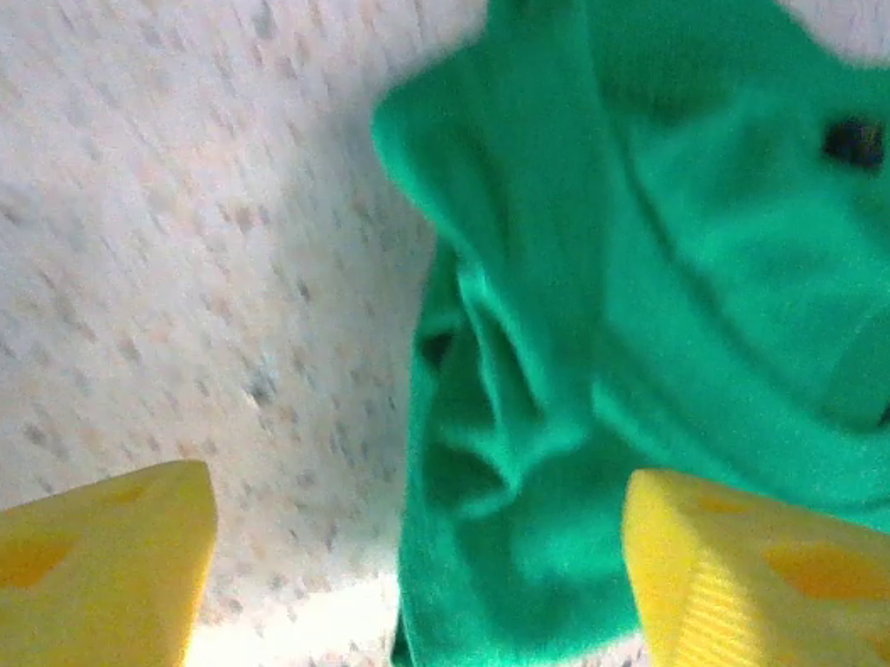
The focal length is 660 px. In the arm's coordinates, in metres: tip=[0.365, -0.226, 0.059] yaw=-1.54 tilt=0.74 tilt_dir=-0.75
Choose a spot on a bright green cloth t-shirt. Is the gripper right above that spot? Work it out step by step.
Bright green cloth t-shirt: at (681, 203)
Where the gripper would land: (292, 435)
Error right in the picture ≈ 0.056 m
Error up in the picture ≈ 0.046 m
Picture right, in the arm's axes = (cos(yaw), sin(yaw)) = (cos(-1.54), sin(-1.54)) = (0.031, -1.000)
Picture up, in the arm's axes = (-sin(yaw), cos(yaw)) = (1.000, 0.031)
Move = error right × picture right + error up × picture up = 0.056 × (0.031, -1.000) + 0.046 × (1.000, 0.031) = (0.048, -0.055) m
New position = tip + move = (0.365, -0.226) + (0.048, -0.055) = (0.413, -0.281) m
Distance to move = √(0.048² + (-0.055)²) = 0.073 m
Lined up (within 0.02 m)? 0.073 ≥ 0.02, so no
